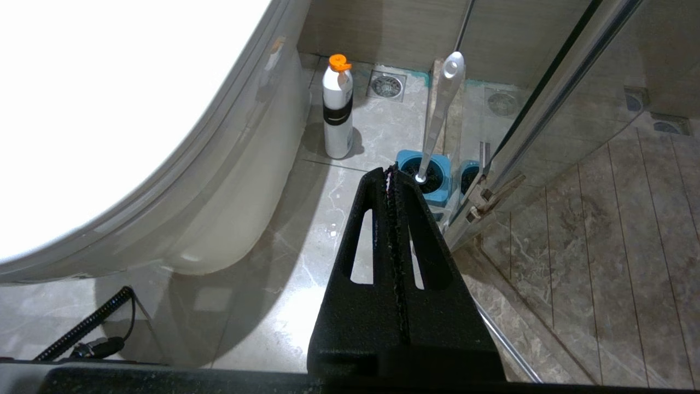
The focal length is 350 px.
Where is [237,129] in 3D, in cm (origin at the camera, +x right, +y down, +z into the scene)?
(-13.7, -8.2, 42.3)

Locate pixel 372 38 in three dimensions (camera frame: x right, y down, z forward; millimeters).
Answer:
(56, -407, 894)

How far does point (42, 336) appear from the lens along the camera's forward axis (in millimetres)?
658

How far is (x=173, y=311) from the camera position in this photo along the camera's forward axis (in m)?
0.680

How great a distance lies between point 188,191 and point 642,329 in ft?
2.734

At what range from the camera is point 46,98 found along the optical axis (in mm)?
365

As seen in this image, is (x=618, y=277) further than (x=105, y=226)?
Yes

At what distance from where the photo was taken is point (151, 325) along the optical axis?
0.667 metres

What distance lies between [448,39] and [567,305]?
649 mm

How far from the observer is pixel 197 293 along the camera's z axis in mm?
694

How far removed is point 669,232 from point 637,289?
166mm

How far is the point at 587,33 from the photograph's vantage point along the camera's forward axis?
249mm

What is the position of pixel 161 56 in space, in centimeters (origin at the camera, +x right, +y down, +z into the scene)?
(-21.1, -15.7, 38.9)

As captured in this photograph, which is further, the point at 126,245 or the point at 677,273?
the point at 677,273

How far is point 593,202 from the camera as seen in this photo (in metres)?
0.763

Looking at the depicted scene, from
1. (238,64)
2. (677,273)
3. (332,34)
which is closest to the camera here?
(238,64)

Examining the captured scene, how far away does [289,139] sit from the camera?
775 mm

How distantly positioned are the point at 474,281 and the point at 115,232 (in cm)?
57.7

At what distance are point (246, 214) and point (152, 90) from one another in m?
0.327

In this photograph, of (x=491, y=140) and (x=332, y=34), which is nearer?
(x=491, y=140)

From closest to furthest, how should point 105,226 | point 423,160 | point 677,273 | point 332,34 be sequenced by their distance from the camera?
1. point 105,226
2. point 423,160
3. point 677,273
4. point 332,34

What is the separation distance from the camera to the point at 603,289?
68.3 cm

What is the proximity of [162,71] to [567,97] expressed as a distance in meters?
0.397
